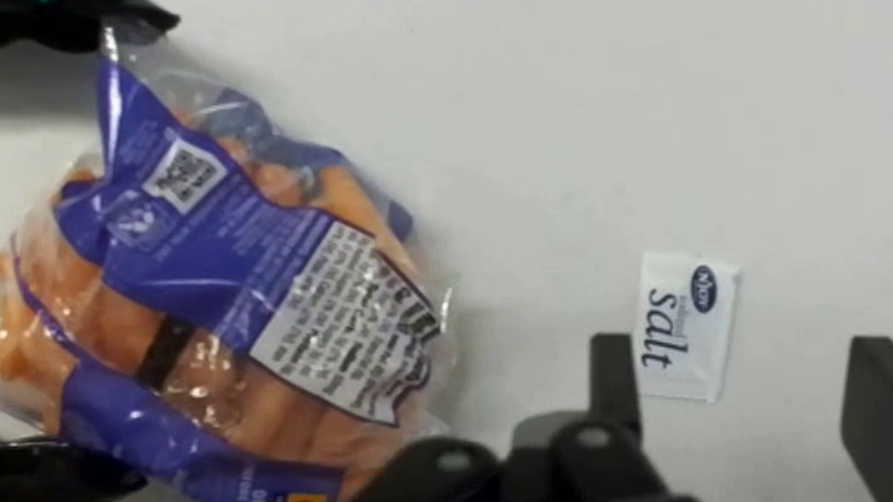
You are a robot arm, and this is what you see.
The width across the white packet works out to 2.5 cm.
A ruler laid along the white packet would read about 3.8 cm.
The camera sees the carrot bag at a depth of 18.4 cm.
